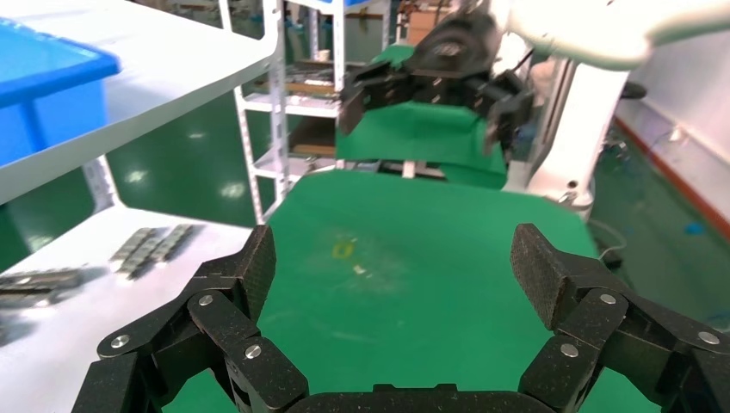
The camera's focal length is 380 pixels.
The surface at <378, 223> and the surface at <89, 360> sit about 503 mm from each other.
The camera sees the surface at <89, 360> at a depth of 556 mm.
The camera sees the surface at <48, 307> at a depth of 631 mm.
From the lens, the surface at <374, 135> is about 1376 mm away.
